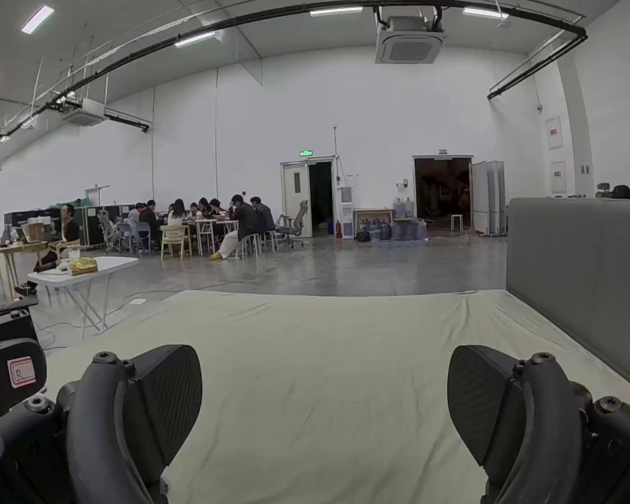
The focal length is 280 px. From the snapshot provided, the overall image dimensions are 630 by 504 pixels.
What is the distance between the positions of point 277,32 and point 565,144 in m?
8.001

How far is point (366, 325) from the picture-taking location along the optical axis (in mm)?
1161

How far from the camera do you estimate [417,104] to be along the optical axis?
6352mm

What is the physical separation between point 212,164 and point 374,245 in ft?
16.615

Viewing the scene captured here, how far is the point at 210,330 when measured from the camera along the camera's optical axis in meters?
1.149

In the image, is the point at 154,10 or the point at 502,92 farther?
the point at 502,92

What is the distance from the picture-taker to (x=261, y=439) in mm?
562

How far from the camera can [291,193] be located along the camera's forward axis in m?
7.282

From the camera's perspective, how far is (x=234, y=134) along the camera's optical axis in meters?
7.199

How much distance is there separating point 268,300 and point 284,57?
25.126ft

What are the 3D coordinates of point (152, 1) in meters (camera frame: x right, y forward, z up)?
(-3.244, 3.275, 4.695)

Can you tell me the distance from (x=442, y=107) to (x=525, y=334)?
23.937 feet

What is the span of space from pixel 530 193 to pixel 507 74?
358.5 cm

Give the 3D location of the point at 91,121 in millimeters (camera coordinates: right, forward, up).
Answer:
(-5254, 4646, 2820)

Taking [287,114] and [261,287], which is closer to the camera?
[261,287]

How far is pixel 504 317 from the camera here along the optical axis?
3.331 ft

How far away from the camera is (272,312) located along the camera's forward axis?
135.4 centimetres

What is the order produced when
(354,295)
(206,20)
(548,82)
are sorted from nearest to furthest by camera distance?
(354,295) < (206,20) < (548,82)

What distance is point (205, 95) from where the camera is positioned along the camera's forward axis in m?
7.111

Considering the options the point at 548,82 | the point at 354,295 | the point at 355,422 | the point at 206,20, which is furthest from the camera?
the point at 548,82

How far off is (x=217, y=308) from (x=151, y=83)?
30.661 ft

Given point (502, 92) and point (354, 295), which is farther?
point (502, 92)

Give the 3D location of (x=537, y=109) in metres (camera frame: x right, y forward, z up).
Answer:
(6.518, 5.694, 3.962)
